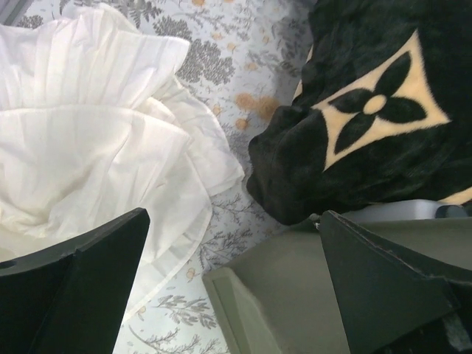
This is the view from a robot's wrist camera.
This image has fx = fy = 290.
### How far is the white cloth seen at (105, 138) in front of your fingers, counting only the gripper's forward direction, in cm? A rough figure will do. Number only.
17

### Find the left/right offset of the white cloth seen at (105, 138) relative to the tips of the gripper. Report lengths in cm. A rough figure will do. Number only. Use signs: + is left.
+15

